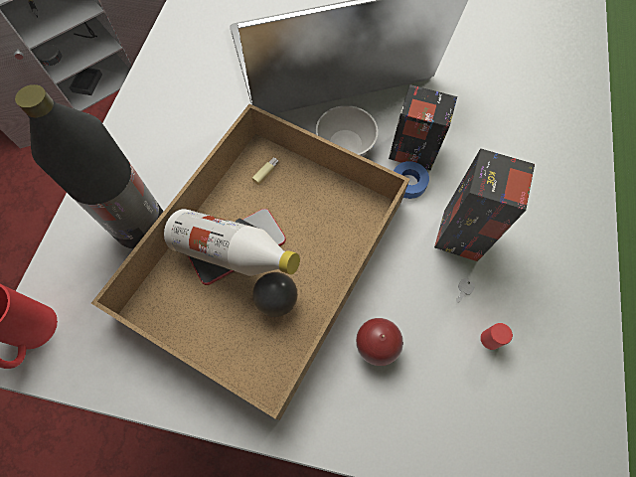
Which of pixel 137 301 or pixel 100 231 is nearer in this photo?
pixel 137 301

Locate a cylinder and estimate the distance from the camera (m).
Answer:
(496, 336), 0.624 m

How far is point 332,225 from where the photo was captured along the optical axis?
2.426 ft

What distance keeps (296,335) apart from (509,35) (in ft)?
2.479

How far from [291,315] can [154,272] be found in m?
0.231

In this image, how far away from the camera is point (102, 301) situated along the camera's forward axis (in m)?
0.624

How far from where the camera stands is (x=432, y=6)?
2.219 ft

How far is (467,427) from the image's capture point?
61.8cm

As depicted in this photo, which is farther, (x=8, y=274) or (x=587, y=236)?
(x=8, y=274)

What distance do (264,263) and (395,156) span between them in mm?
334

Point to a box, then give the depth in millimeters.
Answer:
[485, 205], 570 millimeters

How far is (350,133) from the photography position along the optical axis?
0.813 m

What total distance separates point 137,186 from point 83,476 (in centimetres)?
116.3

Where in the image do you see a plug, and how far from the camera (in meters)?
(265, 171), 0.765 meters

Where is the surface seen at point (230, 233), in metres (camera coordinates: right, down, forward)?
(-0.121, -0.008, 0.609)

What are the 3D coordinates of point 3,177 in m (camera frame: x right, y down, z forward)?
(-1.251, -0.243, 1.758)

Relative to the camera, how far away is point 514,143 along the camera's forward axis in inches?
31.89

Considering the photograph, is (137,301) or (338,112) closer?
(137,301)

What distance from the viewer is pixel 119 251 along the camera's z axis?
2.370ft

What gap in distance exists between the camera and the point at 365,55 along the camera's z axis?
74.3 centimetres
